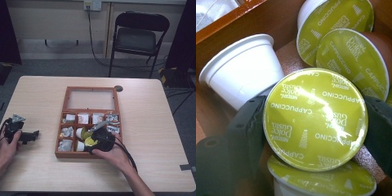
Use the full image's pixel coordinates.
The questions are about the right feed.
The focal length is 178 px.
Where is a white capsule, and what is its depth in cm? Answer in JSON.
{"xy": [240, 69], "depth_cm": 9.5}
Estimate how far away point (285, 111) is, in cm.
7.8
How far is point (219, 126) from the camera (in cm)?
10.6
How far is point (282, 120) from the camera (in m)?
0.078
